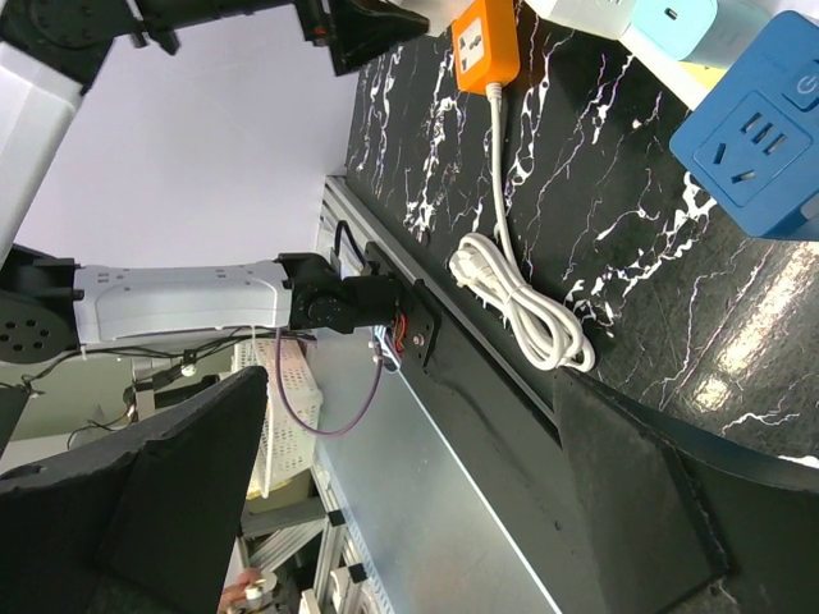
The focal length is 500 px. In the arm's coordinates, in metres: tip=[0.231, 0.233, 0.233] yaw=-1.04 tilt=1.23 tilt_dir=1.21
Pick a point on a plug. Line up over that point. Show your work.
Plug: pixel (484, 32)
Going straight down, the gripper lands at: (785, 336)
Error right in the picture ≈ -0.206 m
Error up in the picture ≈ 0.234 m
Picture right, in the arm's axes = (cos(yaw), sin(yaw)) = (cos(-1.04), sin(-1.04)) = (0.506, -0.862)
Picture up, in the arm's axes = (-sin(yaw), cos(yaw)) = (0.862, 0.506)
Move = error right × picture right + error up × picture up = -0.206 × (0.506, -0.862) + 0.234 × (0.862, 0.506) = (0.097, 0.296) m
Target = tip + move = (0.231, 0.233) + (0.097, 0.296) = (0.328, 0.529) m
Length of the move = √(0.097² + 0.296²) = 0.311 m
Lined up to begin with (within 0.02 m)? 0.311 ≥ 0.02, so no
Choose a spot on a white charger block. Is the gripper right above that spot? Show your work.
White charger block: pixel (604, 18)
Going straight down, the gripper lands at: (785, 336)
Error right in the picture ≈ -0.069 m
Error up in the picture ≈ 0.179 m
Picture right, in the arm's axes = (cos(yaw), sin(yaw)) = (cos(-1.04), sin(-1.04)) = (0.506, -0.862)
Picture up, in the arm's axes = (-sin(yaw), cos(yaw)) = (0.862, 0.506)
Move = error right × picture right + error up × picture up = -0.069 × (0.506, -0.862) + 0.179 × (0.862, 0.506) = (0.119, 0.150) m
Target = tip + move = (0.231, 0.233) + (0.119, 0.150) = (0.350, 0.383) m
Length of the move = √(0.119² + 0.150²) = 0.191 m
Lined up (within 0.02 m)? 0.191 ≥ 0.02, so no
